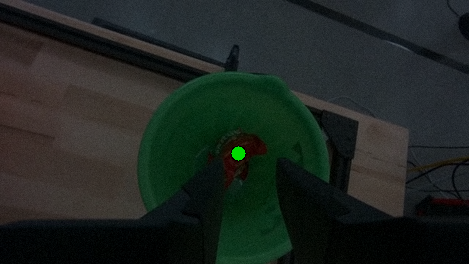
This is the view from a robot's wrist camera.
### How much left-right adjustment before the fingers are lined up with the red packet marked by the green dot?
5mm to the left.

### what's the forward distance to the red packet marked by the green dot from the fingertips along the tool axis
Around 160mm.

